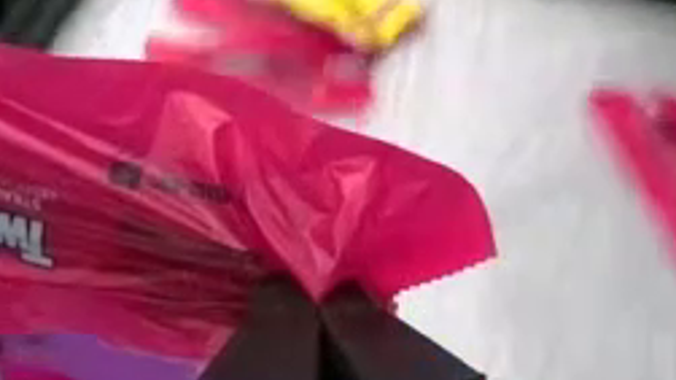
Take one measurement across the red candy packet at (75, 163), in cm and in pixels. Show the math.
Physical span ≈ 3.8 cm
Opposite edges: (62, 328), (84, 60)
Span in the image = √((84 - 62)² + (328 - 60)²) = 269 px
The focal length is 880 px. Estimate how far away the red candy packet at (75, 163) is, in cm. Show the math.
Depth = focal length · physical span / span in the image = 880 · 3.8 / 269 = 12.4 cm
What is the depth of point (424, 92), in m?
0.448
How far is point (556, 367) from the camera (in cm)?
35.0
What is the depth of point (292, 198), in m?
0.110
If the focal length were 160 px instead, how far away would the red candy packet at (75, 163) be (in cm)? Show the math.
Depth = focal length · physical span / span in the image = 160 · 3.8 / 269 = 2.3 cm
